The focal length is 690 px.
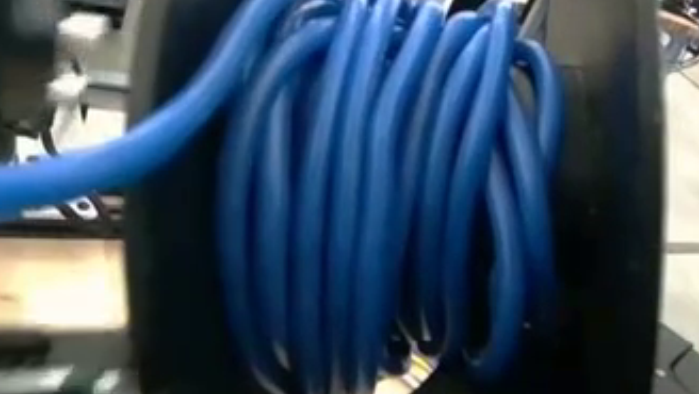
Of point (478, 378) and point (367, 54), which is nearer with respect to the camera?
point (478, 378)

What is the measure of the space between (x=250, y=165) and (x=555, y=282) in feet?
0.129

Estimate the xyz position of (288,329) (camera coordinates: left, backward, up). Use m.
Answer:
(0.007, -0.089, -0.016)

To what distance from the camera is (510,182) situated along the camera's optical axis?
0.270 feet

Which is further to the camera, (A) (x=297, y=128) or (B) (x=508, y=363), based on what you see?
(A) (x=297, y=128)

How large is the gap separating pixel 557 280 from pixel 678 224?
3171 millimetres

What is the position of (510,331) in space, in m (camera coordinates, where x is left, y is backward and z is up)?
(-0.018, -0.073, -0.015)

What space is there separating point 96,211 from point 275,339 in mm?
509

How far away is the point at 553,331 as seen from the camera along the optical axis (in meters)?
0.078

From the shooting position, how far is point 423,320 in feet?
0.287

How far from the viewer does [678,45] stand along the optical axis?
9.812 ft

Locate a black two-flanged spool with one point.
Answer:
[595,201]

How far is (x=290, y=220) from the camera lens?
0.087m

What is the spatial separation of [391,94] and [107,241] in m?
0.528

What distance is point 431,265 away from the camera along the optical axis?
0.279 ft

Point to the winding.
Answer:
[56,179]

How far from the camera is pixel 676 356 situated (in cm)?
6.7

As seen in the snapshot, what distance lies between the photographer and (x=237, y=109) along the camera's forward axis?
8.7 centimetres
